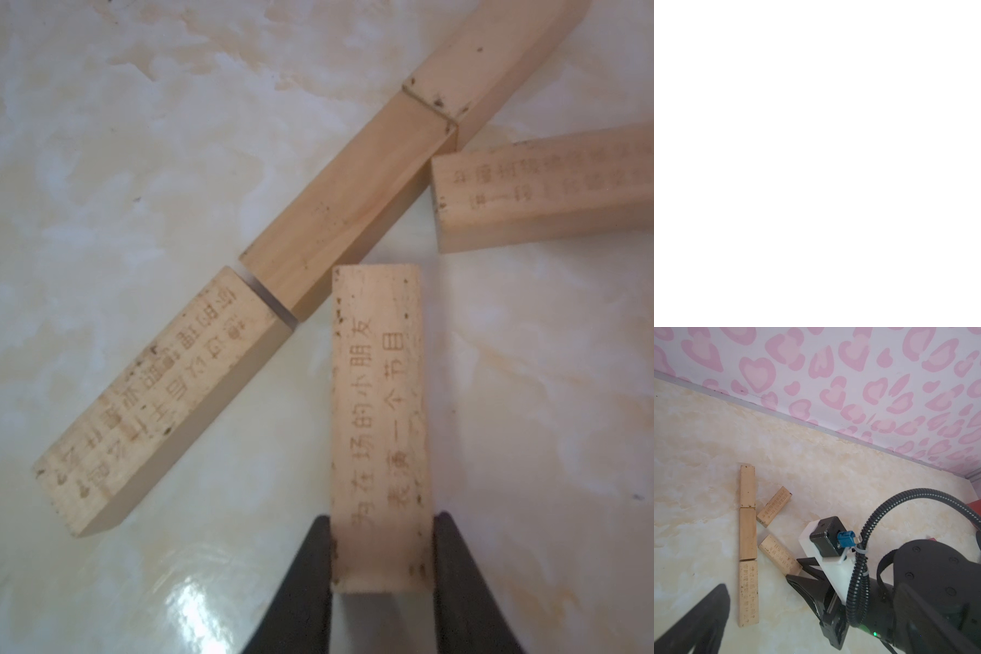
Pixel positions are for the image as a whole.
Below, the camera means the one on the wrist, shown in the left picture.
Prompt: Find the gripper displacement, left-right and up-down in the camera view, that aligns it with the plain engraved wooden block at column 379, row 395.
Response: right 0.0 centimetres and up 3.2 centimetres

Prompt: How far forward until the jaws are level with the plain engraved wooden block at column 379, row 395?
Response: 1.4 centimetres

